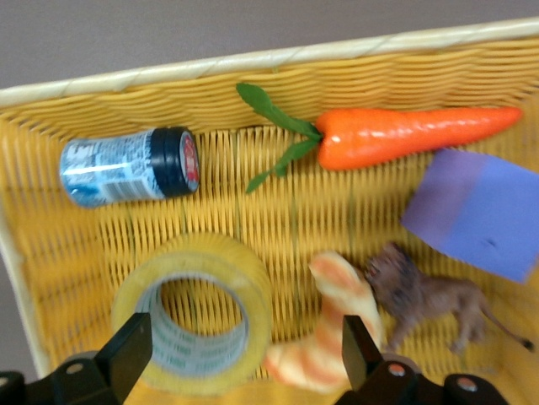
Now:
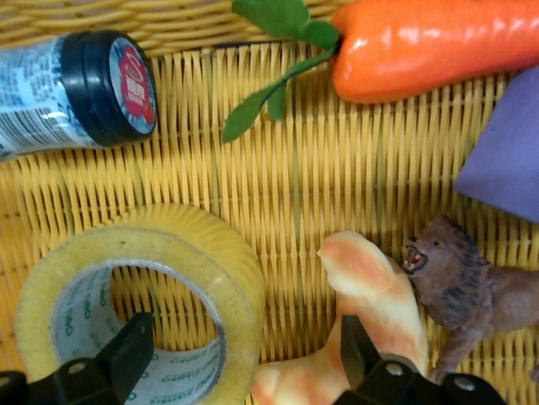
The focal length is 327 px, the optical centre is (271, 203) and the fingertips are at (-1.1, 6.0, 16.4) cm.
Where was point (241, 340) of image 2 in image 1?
[259, 326]
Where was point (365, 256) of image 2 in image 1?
[340, 270]
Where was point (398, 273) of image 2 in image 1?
[362, 281]
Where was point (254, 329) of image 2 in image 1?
[267, 319]
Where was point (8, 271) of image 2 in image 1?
[89, 278]
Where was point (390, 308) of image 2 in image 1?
[357, 305]
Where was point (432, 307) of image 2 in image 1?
[384, 303]
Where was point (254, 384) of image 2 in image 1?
[265, 357]
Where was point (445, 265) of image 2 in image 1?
[391, 276]
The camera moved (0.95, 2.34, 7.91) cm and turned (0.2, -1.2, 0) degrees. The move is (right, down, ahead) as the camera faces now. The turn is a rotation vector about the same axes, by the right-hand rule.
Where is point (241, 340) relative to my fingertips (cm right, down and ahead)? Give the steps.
Same point in image 1: (259, 326)
Lens distortion: small
With the camera's turn undone = (259, 326) rotated by (-0.2, 1.2, 0) degrees = (266, 327)
Shift in x = 266 - 241 = 25 px
Pixels from centre = 266 - 271 = -5 px
Depth = (focal length * move right - pixels from centre * move ahead) / shift = (327 * 0.95 - (-5) * 7.91) / 25 = (310.65 - (-39.55)) / 25 = 350.2 / 25 = 14.0 cm
Right of the camera = (x - centre x) * depth / focal length = (241 - 271) * 14.0 / 327 = -1.3 cm
Down from the camera = (y - centre y) * depth / focal length = (340 - 203) * 14.0 / 327 = 5.9 cm
Offset = (right, down, depth) - fingertips = (-1.3, 5.9, 14.0) - (-1.1, 6.0, 16.4) = (-0.2, -0.1, -2.4) cm
Between the fingers? yes
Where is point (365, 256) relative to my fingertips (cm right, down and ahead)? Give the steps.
Same point in image 1: (340, 270)
Lens distortion: small
With the camera's turn undone = (340, 270) rotated by (-0.2, 1.2, 0) degrees = (347, 272)
Shift in x = 347 - 365 = -18 px
Pixels from centre = 347 - 271 = 76 px
Depth = (focal length * move right - pixels from centre * move ahead) / shift = (327 * 0.95 - 76 * 7.91) / (-18) = (310.65 - 601.16) / (-18) = -290.51 / (-18) = 16.1 cm
Right of the camera = (x - centre x) * depth / focal length = (365 - 271) * 16.1 / 327 = 4.6 cm
Down from the camera = (y - centre y) * depth / focal length = (256 - 203) * 16.1 / 327 = 2.6 cm
Offset = (right, down, depth) - fingertips = (4.6, 2.6, 16.1) - (-1.1, 6.0, 16.4) = (5.7, -3.4, -0.3) cm
Between the fingers? no
